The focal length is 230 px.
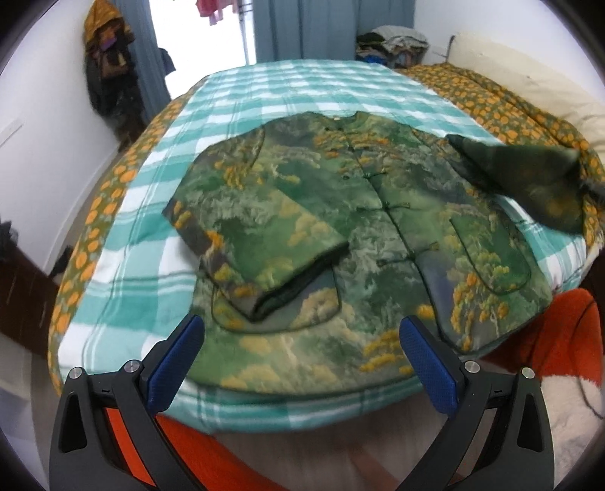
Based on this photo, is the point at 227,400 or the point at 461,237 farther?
the point at 461,237

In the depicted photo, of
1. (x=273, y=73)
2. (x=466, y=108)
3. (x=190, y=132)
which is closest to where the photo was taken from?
(x=190, y=132)

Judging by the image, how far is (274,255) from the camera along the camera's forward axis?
0.246 meters

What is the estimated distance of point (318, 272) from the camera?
25.2 centimetres

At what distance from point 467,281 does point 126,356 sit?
1.340 ft

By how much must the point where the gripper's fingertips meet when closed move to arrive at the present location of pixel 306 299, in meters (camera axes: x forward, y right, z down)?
(0.101, 0.006, 0.015)

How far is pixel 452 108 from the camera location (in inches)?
28.79

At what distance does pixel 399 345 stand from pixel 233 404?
0.173 m

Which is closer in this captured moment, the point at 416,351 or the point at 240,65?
the point at 416,351

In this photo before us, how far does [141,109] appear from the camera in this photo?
1.615 metres

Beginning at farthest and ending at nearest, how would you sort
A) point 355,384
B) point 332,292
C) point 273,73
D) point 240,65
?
point 240,65 > point 273,73 > point 332,292 > point 355,384

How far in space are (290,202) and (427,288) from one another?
0.662 ft

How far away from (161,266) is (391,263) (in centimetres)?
31.5

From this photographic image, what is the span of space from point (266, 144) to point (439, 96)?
1032 millimetres

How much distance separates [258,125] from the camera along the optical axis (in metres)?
0.551

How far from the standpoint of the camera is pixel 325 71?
1.010 meters

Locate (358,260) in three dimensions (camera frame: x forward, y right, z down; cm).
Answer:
(25.5, 6.4, 1.2)

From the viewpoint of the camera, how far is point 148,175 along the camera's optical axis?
445mm

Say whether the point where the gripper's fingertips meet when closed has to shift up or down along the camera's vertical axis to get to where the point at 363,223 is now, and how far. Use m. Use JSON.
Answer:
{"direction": "up", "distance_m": 0.069}

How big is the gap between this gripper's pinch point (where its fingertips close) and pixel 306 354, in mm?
89

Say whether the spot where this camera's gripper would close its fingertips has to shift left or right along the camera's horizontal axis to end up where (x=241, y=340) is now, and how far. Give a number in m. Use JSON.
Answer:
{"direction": "left", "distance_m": 0.056}

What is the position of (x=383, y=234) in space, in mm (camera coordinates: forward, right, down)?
(272, 102, -19)

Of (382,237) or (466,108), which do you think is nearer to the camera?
(382,237)

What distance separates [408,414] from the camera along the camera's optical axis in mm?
515

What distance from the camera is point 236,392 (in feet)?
0.634

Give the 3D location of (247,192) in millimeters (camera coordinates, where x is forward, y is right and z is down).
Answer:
(315, -75, -82)

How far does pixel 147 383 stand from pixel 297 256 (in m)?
0.194
